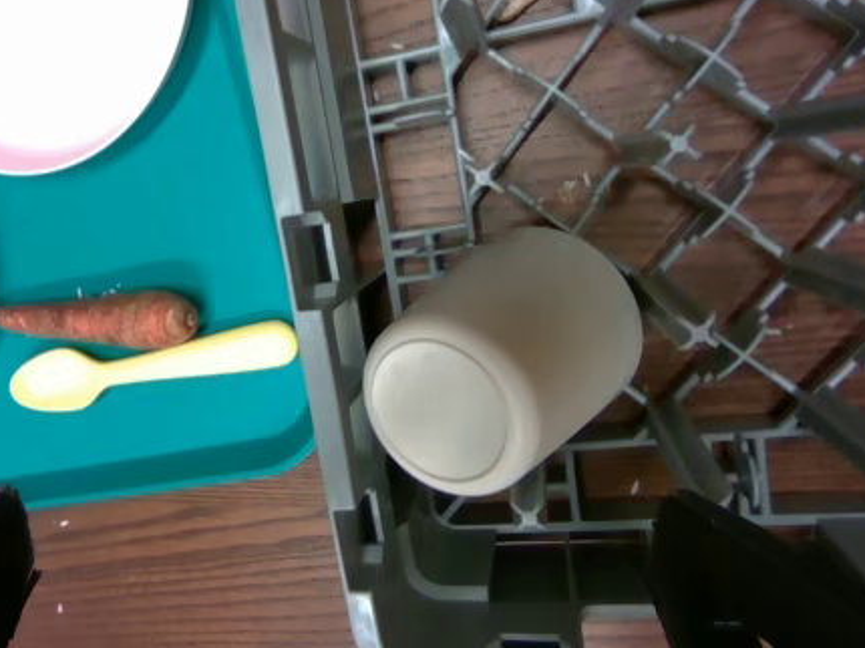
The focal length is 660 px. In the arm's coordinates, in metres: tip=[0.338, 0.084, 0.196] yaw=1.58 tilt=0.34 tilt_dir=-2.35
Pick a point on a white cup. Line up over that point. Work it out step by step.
White cup: at (501, 359)
Spot straight below the gripper: (418, 348)
Offset right in the picture ~ 0.023 m
Offset up in the picture ~ 0.001 m
Picture right, in the arm's axes = (cos(yaw), sin(yaw)) = (cos(1.58), sin(1.58)) = (-0.009, 1.000)
Picture up, in the arm's axes = (-sin(yaw), cos(yaw)) = (-1.000, -0.009)
Move = offset right * picture right + offset up * picture up = 0.023 * (-0.009, 1.000) + 0.001 * (-1.000, -0.009) = (-0.001, 0.023) m
Target = tip + move = (0.338, 0.084) + (-0.001, 0.023) = (0.337, 0.107) m
Distance to move = sqrt((-0.001)**2 + 0.023**2) = 0.023 m
Lined up to begin with (within 0.02 m)? 0.023 >= 0.02, so no
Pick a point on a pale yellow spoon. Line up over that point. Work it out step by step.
Pale yellow spoon: at (59, 383)
Spot straight below the gripper: (418, 348)
Offset right in the picture ~ -0.196 m
Offset up in the picture ~ -0.062 m
Picture right, in the arm's axes = (cos(yaw), sin(yaw)) = (cos(1.58), sin(1.58)) = (-0.009, 1.000)
Picture up, in the arm's axes = (-sin(yaw), cos(yaw)) = (-1.000, -0.009)
Move = offset right * picture right + offset up * picture up = -0.196 * (-0.009, 1.000) + (-0.062) * (-1.000, -0.009) = (0.064, -0.195) m
Target = tip + move = (0.338, 0.084) + (0.064, -0.195) = (0.402, -0.111) m
Distance to move = sqrt(0.064**2 + (-0.195)**2) = 0.205 m
Lined up to begin with (within 0.02 m)? 0.205 >= 0.02, so no
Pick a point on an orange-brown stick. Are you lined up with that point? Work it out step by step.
Orange-brown stick: at (149, 318)
Spot straight below the gripper: (418, 348)
Offset right in the picture ~ -0.134 m
Offset up in the picture ~ -0.021 m, after correcting for the viewing angle (in raw pixels, the point is above the landing spot)
Picture right, in the arm's axes = (cos(yaw), sin(yaw)) = (cos(1.58), sin(1.58)) = (-0.009, 1.000)
Picture up, in the arm's axes = (-sin(yaw), cos(yaw)) = (-1.000, -0.009)
Move = offset right * picture right + offset up * picture up = -0.134 * (-0.009, 1.000) + (-0.021) * (-1.000, -0.009) = (0.022, -0.134) m
Target = tip + move = (0.338, 0.084) + (0.022, -0.134) = (0.360, -0.050) m
Distance to move = sqrt(0.022**2 + (-0.134)**2) = 0.136 m
Lined up (within 0.02 m)? 0.136 >= 0.02, so no
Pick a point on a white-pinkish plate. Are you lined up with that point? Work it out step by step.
White-pinkish plate: at (19, 21)
Spot straight below the gripper: (418, 348)
Offset right in the picture ~ -0.212 m
Offset up in the picture ~ 0.117 m
Picture right, in the arm's axes = (cos(yaw), sin(yaw)) = (cos(1.58), sin(1.58)) = (-0.009, 1.000)
Picture up, in the arm's axes = (-sin(yaw), cos(yaw)) = (-1.000, -0.009)
Move = offset right * picture right + offset up * picture up = -0.212 * (-0.009, 1.000) + 0.117 * (-1.000, -0.009) = (-0.115, -0.213) m
Target = tip + move = (0.338, 0.084) + (-0.115, -0.213) = (0.223, -0.129) m
Distance to move = sqrt((-0.115)**2 + (-0.213)**2) = 0.242 m
Lined up (within 0.02 m)? 0.242 >= 0.02, so no
